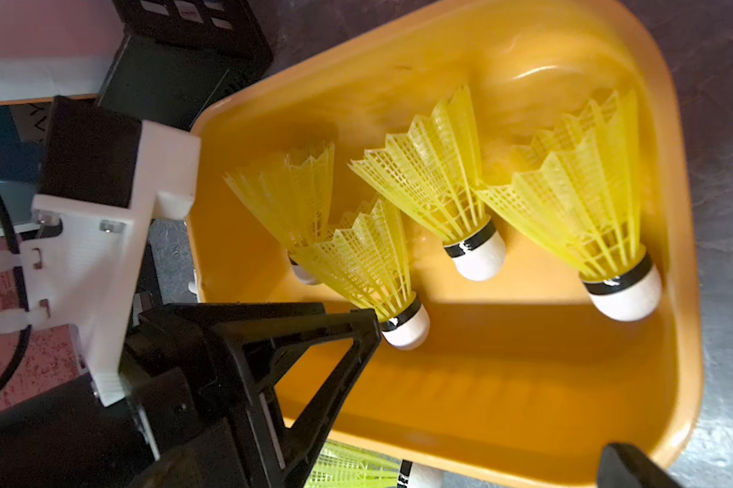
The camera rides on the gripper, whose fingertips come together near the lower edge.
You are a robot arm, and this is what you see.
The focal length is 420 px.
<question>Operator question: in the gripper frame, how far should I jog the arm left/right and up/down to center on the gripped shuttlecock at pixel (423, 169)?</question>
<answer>1.0 cm to the right and 3.2 cm up</answer>
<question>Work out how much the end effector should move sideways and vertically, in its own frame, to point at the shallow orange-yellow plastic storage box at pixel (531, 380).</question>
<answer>6.5 cm to the right and 6.3 cm down</answer>
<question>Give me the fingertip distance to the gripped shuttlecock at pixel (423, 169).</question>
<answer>approx. 10.9 cm</answer>
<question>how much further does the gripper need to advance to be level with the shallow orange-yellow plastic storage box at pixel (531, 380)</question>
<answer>approx. 9.2 cm</answer>
